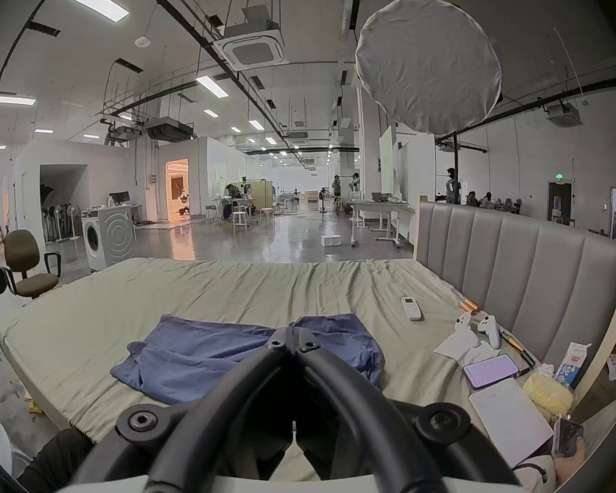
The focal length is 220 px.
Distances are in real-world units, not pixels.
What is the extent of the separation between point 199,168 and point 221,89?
3.122 metres

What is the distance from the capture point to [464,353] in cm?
44.5

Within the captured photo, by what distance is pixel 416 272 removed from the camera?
40.28 inches

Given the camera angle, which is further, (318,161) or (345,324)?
(318,161)

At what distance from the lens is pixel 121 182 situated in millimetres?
5243

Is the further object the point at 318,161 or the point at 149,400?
the point at 318,161

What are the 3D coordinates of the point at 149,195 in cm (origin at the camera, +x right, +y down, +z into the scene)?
(-533.7, -170.1, 594.4)

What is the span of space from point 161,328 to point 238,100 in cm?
754.9

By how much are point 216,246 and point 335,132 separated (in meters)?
5.921

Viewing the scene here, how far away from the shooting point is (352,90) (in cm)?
566.6

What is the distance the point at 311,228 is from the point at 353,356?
4.596 meters

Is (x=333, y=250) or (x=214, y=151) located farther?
(x=214, y=151)

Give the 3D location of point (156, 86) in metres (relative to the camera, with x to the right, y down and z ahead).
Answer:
(-4.323, -4.627, 4.147)

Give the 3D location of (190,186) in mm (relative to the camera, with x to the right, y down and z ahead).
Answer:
(-3907, -1971, 6412)

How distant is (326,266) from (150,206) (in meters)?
7.390

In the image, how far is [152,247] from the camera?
140.88 inches

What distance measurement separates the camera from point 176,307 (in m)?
0.695

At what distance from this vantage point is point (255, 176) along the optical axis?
23.961 ft

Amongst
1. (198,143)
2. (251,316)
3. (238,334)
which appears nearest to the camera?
(238,334)

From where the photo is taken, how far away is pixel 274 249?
355.9 centimetres

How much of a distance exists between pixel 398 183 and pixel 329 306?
3.573 metres

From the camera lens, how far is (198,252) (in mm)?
3339

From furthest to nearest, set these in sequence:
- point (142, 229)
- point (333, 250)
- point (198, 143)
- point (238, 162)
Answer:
1. point (238, 162)
2. point (198, 143)
3. point (142, 229)
4. point (333, 250)
